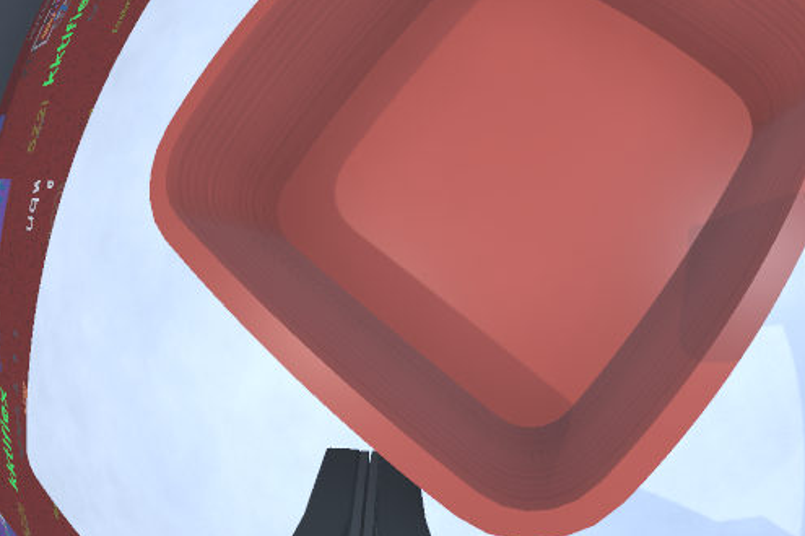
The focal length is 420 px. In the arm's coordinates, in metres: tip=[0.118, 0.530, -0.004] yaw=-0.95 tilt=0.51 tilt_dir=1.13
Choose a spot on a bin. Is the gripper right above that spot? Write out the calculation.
Bin: at (513, 176)
Where the gripper would land: (408, 426)
Gap right in the image ≈ 0.034 m
Gap up in the image ≈ 0.082 m
Image right, in the arm's axes = (cos(yaw), sin(yaw)) = (cos(-0.95), sin(-0.95)) = (0.582, -0.813)
Image up, in the arm's axes = (-sin(yaw), cos(yaw)) = (0.813, 0.582)
Move = gap right × image right + gap up × image up = 0.034 × (0.582, -0.813) + 0.082 × (0.813, 0.582) = (0.086, 0.020) m
New position = tip + move = (0.118, 0.530) + (0.086, 0.020) = (0.204, 0.550) m
Length of the move = √(0.086² + 0.020²) = 0.088 m
Lined up (within 0.02 m)? 0.088 ≥ 0.02, so no
